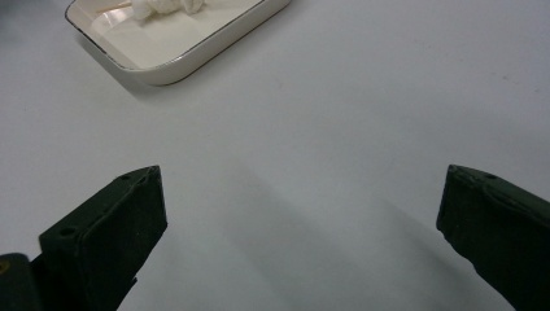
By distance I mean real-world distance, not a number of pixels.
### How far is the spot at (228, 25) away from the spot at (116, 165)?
107 mm.

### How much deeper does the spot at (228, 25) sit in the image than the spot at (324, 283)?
73 mm.

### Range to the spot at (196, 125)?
159 mm.

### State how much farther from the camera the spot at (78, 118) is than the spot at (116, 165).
27 mm.

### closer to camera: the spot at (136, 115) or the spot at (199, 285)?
The spot at (199, 285).

